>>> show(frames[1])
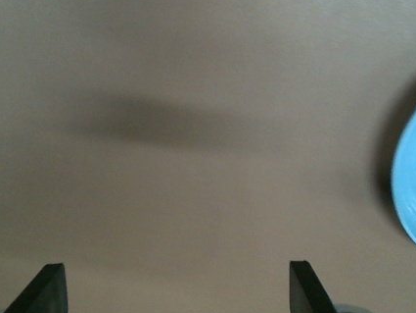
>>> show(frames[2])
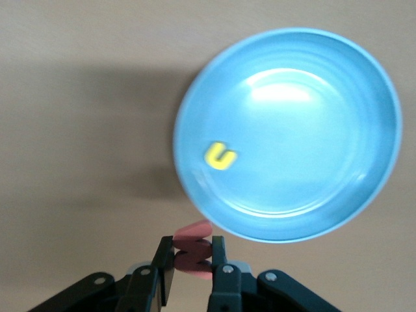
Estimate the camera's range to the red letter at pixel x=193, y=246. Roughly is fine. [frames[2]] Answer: ~15 centimetres
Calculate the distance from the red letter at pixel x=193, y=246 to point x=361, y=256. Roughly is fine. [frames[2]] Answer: ~24 centimetres
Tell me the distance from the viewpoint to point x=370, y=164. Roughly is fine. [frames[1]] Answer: ~32 centimetres
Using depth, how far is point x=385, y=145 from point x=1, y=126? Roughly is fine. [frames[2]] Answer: ~36 centimetres
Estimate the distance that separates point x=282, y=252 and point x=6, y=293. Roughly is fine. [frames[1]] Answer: ~29 centimetres
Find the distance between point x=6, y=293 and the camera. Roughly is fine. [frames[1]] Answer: ~41 centimetres
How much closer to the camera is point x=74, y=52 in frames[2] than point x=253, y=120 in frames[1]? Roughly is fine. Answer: 9 centimetres
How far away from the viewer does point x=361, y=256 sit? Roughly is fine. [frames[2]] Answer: ~29 centimetres
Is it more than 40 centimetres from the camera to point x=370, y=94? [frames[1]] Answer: no
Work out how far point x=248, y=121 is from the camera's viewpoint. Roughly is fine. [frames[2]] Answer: ~23 centimetres
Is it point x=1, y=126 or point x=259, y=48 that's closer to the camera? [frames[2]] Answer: point x=259, y=48
